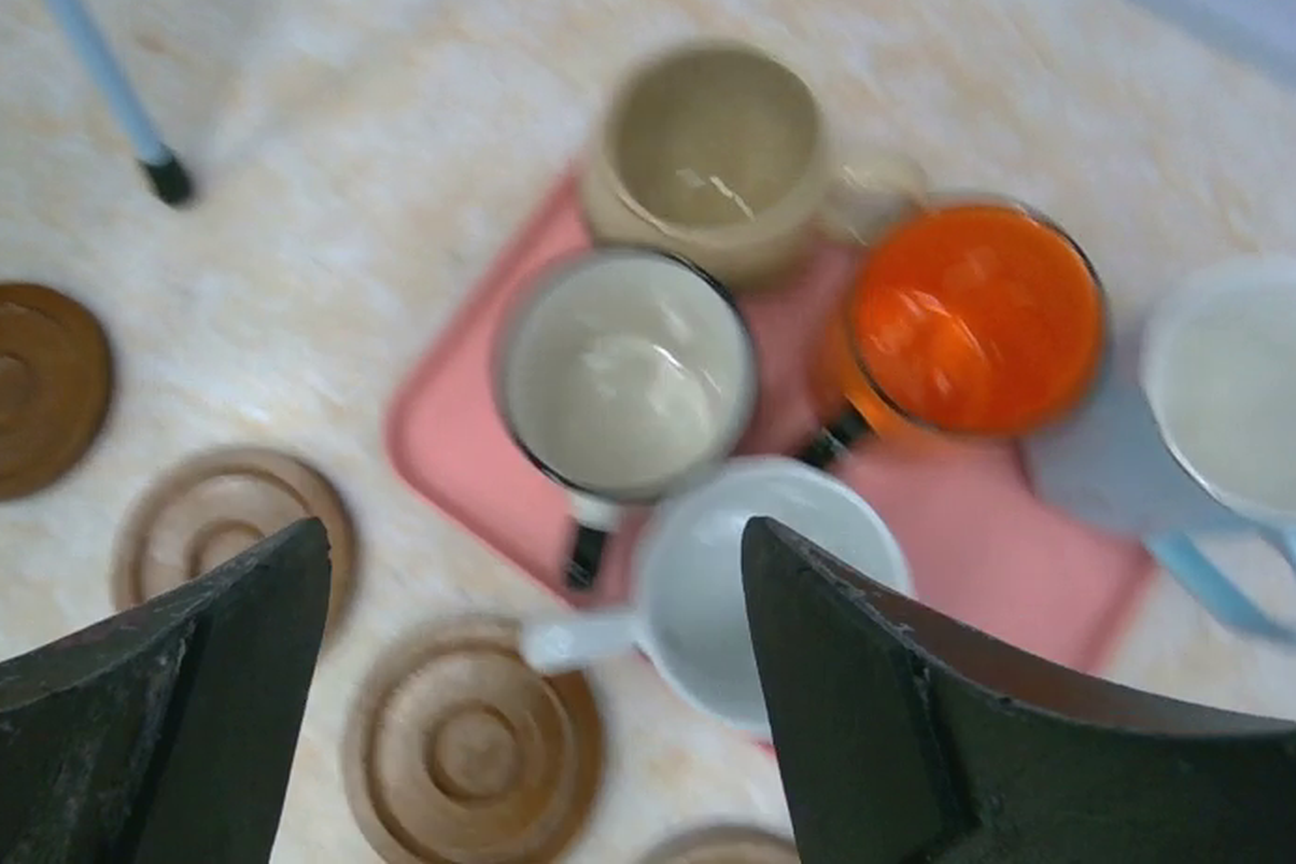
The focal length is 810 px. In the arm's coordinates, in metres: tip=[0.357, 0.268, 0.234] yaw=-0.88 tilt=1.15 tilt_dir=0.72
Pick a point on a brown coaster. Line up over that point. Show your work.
Brown coaster: at (477, 738)
Spot straight below the gripper: (569, 594)
Offset right in the picture: about -0.040 m
Offset up in the picture: about -0.056 m
Picture right, in the arm's axes = (cos(yaw), sin(yaw)) = (cos(-0.88), sin(-0.88)) = (0.637, -0.771)
Picture up, in the arm's axes = (-sin(yaw), cos(yaw)) = (0.771, 0.637)
Move = offset right * picture right + offset up * picture up = -0.040 * (0.637, -0.771) + (-0.056) * (0.771, 0.637) = (-0.069, -0.005) m
Target = tip + move = (0.357, 0.268) + (-0.069, -0.005) = (0.288, 0.263) m
Distance to move = sqrt((-0.069)^2 + (-0.005)^2) = 0.069 m
Lined up already (within 0.02 m)? 0.069 >= 0.02, so no
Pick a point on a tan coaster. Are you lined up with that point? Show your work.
Tan coaster: at (234, 491)
Spot straight below the gripper: (569, 594)
Offset right in the picture: about -0.155 m
Offset up in the picture: about 0.048 m
Picture right, in the arm's axes = (cos(yaw), sin(yaw)) = (cos(-0.88), sin(-0.88)) = (0.637, -0.771)
Picture up, in the arm's axes = (-sin(yaw), cos(yaw)) = (0.771, 0.637)
Move = offset right * picture right + offset up * picture up = -0.155 * (0.637, -0.771) + 0.048 * (0.771, 0.637) = (-0.062, 0.150) m
Target = tip + move = (0.357, 0.268) + (-0.062, 0.150) = (0.295, 0.418) m
Distance to move = sqrt((-0.062)^2 + 0.150^2) = 0.162 m
Lined up (within 0.02 m)? 0.162 >= 0.02, so no
